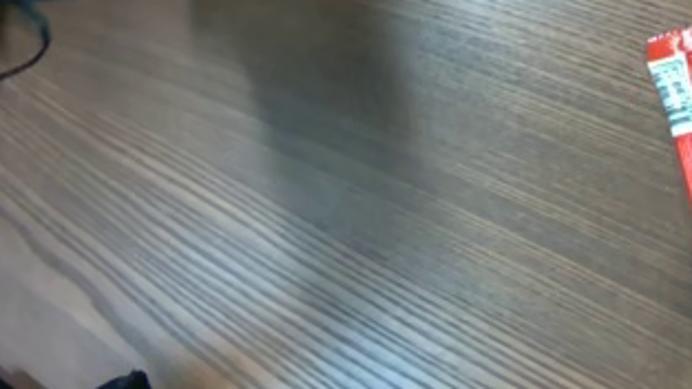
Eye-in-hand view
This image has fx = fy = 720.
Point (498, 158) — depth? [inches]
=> Around 13.0 in.
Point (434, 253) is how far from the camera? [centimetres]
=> Around 35.6 cm.
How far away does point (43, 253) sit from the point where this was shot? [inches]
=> Around 21.7 in.
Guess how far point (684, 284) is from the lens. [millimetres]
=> Around 283 mm.
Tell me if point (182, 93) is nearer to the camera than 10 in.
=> No.
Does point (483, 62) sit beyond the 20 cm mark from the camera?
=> Yes.
